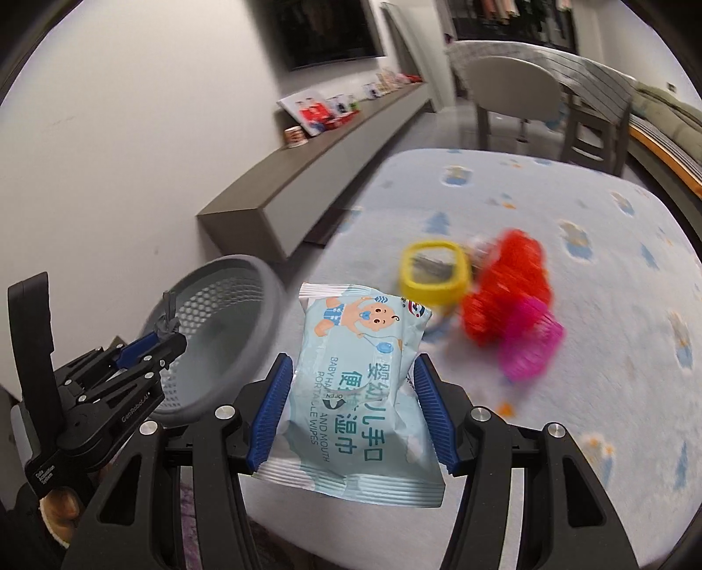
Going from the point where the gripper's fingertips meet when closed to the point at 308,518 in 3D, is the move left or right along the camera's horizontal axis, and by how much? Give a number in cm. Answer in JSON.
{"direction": "left", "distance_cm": 3.5}

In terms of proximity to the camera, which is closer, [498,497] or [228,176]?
[498,497]

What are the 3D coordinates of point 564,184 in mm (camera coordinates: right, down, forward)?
(390, -211, 347)

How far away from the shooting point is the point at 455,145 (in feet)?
5.370

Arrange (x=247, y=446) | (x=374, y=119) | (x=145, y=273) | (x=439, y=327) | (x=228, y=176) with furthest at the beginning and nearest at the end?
(x=374, y=119) → (x=228, y=176) → (x=145, y=273) → (x=439, y=327) → (x=247, y=446)

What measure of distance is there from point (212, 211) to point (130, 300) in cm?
38.3

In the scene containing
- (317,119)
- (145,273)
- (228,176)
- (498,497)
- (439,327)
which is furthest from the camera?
(317,119)

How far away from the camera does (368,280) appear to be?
30.7 cm

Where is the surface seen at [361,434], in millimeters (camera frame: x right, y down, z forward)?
(3, 45, 82)

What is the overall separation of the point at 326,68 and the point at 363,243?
5.028 ft

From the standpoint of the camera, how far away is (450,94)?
2.447m

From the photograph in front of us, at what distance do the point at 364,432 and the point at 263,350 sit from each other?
0.205m

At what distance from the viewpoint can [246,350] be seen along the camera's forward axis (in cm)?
25.4

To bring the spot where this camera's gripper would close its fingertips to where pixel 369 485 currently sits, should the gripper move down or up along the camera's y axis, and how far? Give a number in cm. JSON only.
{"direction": "down", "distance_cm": 3.0}

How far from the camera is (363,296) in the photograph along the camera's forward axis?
0.418 ft

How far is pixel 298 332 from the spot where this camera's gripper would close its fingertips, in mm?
164

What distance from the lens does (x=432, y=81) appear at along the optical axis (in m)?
2.277

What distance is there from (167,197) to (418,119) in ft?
8.294

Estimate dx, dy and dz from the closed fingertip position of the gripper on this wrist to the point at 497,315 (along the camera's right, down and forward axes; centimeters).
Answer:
(11.6, -2.4, 6.7)

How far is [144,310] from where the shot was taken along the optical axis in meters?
0.660

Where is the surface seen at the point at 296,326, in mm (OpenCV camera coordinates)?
(-60, 29, 288)

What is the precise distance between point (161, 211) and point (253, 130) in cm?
51.6

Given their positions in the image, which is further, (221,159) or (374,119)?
(374,119)

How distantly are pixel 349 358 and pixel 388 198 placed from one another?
36.7 centimetres

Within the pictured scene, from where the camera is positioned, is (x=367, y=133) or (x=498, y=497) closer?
(x=498, y=497)

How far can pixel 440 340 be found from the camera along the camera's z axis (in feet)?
0.779

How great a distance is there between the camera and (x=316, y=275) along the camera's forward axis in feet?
1.093
